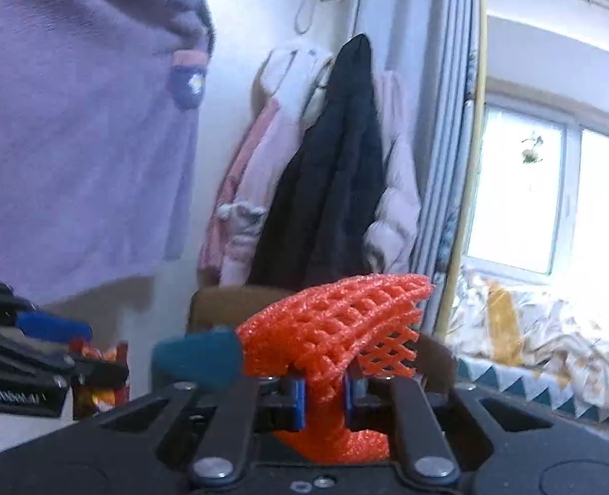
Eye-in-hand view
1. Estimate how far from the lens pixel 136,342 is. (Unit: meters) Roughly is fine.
Looks like 0.94 m.
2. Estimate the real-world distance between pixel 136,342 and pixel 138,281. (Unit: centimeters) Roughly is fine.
It comes to 17 cm.
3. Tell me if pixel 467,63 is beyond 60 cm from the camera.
yes
